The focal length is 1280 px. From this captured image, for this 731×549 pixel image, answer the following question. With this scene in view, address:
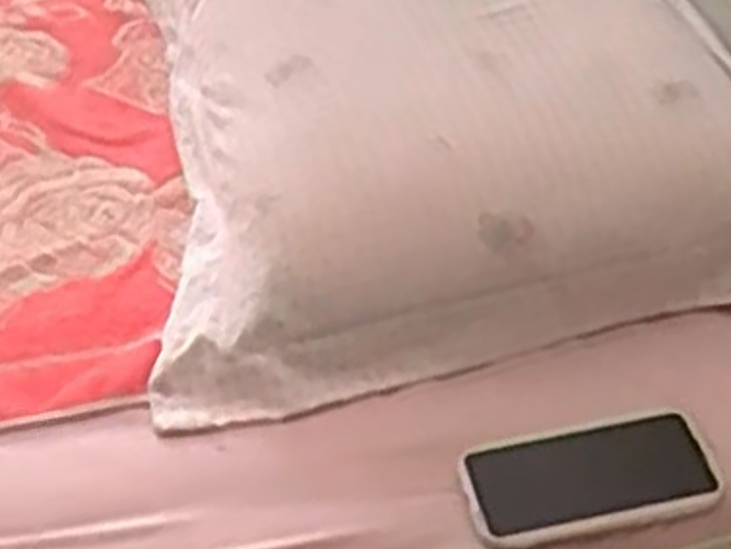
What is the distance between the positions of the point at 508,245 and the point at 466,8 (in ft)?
0.795

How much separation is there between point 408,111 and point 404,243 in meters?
0.122

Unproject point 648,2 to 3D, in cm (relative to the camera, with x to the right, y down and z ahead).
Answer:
(23.7, -22.7, 107.1)

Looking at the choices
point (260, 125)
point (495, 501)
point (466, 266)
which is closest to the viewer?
point (495, 501)

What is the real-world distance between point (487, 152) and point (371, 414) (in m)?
0.209

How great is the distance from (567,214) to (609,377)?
0.377 ft

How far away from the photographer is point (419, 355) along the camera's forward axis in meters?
0.867

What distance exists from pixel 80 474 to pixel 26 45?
533 mm

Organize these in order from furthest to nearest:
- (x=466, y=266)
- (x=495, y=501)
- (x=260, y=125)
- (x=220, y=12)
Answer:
(x=220, y=12) > (x=260, y=125) > (x=466, y=266) > (x=495, y=501)

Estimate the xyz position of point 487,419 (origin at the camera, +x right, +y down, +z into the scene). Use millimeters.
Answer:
(81, 96, 840)

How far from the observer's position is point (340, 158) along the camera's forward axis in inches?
36.41

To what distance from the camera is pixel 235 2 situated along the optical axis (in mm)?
1102

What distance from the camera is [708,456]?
804 millimetres

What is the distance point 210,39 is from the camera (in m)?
1.101

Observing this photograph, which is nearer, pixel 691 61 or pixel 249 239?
pixel 249 239

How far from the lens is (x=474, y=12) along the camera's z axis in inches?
39.88

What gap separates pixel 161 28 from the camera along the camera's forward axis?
4.016ft

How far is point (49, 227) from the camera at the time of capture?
1.025 m

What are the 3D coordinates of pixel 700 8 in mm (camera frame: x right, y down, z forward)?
(273, -216, 1039)

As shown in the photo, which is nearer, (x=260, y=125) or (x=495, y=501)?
(x=495, y=501)

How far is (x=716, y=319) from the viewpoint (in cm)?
90.2

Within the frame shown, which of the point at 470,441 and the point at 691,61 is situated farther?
the point at 691,61

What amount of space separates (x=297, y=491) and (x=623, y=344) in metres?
0.250
